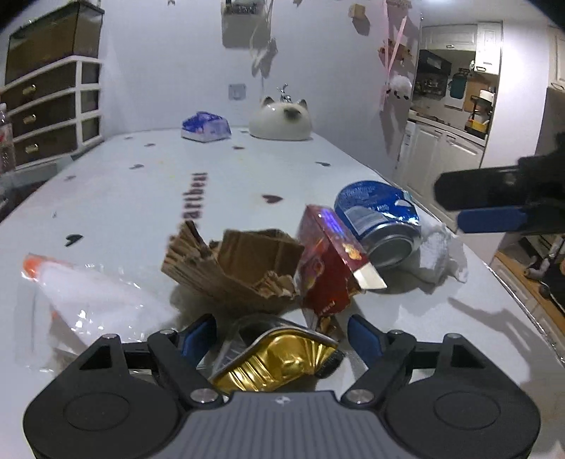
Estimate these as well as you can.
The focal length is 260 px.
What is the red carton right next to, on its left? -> The torn brown cardboard
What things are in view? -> A black gripper, a gold can, a blue can-like item, a red carton, torn brown cardboard, crumpled white items, a blue pack and a cat-shaped object on a white table.
Could you figure out which of the crushed blue can @ [380, 215] and the white table @ [116, 198] is farther away? Reply in plain English. -> The white table, I'd say.
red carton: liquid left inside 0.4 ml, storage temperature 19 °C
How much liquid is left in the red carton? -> 0.4 ml
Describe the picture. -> A black gripper reaches over crumpled packaging on a white surface, with a kitchen area in the background.
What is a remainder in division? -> It is the amount left over when one number does not divide evenly into another.
